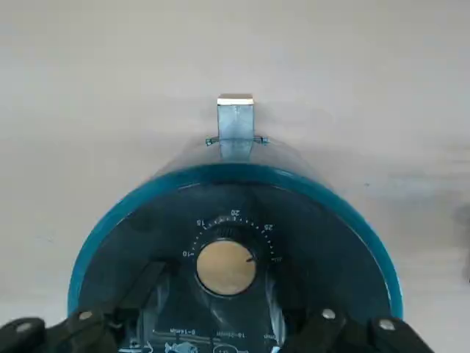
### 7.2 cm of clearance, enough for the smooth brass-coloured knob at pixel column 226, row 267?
yes

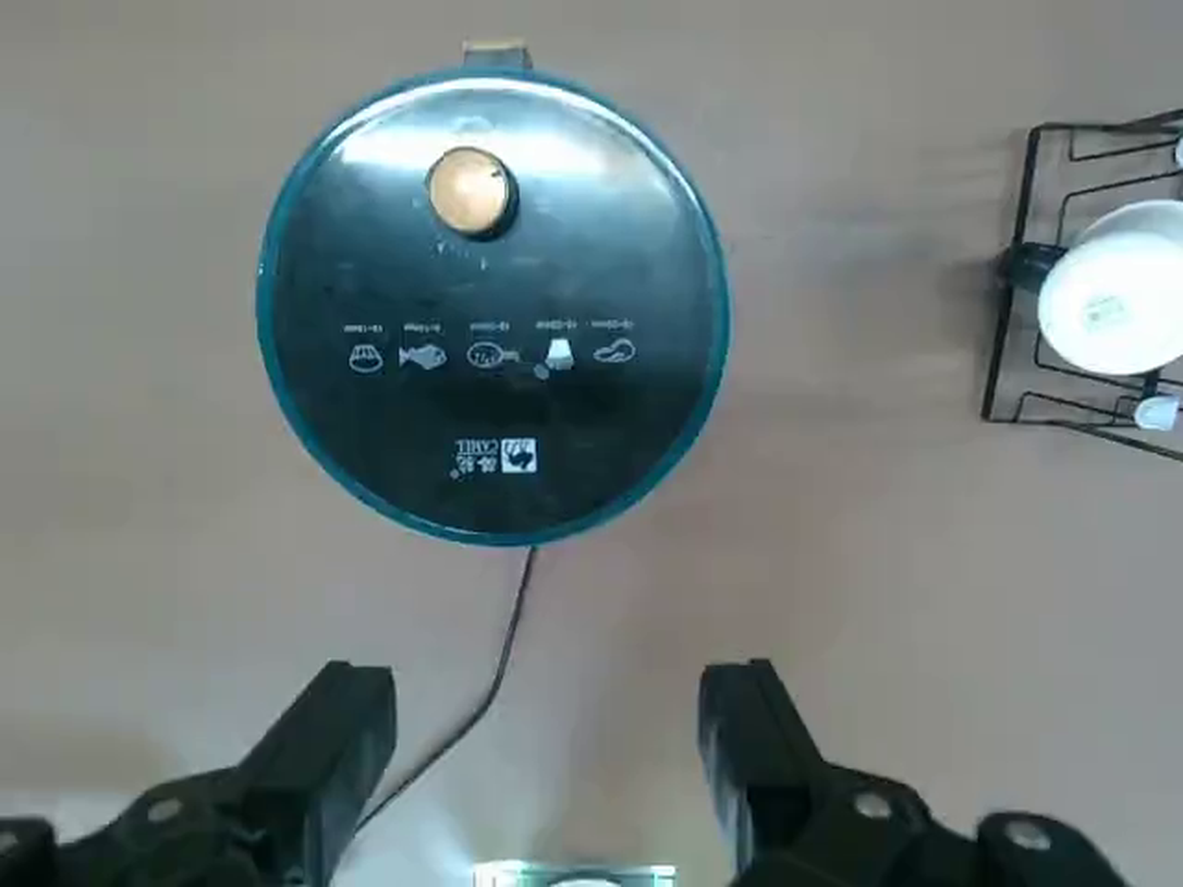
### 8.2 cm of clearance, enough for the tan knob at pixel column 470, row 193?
yes

